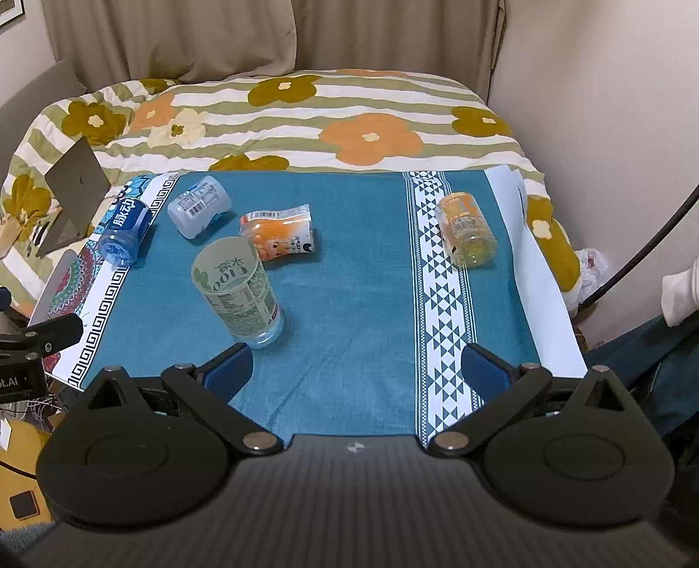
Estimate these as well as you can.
Question: Camera-wise, pixel column 552, row 76 or pixel column 250, row 318, which is closer? Use a full sentence.
Answer: Of the two, pixel column 552, row 76 and pixel column 250, row 318, the one nearest the camera is pixel column 250, row 318.

Question: From the camera's point of view, how much farther is pixel column 480, row 112 than pixel column 457, row 310? Use a full sentence.
Answer: From the camera, pixel column 480, row 112 is more distant than pixel column 457, row 310 by 0.632 m.

Question: What depth does the camera see pixel column 203, row 122 at? Use a full sentence.
Answer: The depth at pixel column 203, row 122 is 0.985 m.

Question: depth from camera for pixel column 311, row 264
Use a full sentence.
Answer: The range from the camera to pixel column 311, row 264 is 0.397 m.

Question: Guess how far pixel column 496, row 183 is from the lens. Use a full sentence.
Answer: The distance from the camera to pixel column 496, row 183 is 0.486 m.

Question: Please determine how far apart pixel column 457, row 310 and pixel column 250, row 318 are. Use a full sentence.
Answer: The straight-line distance between pixel column 457, row 310 and pixel column 250, row 318 is 0.226 m.

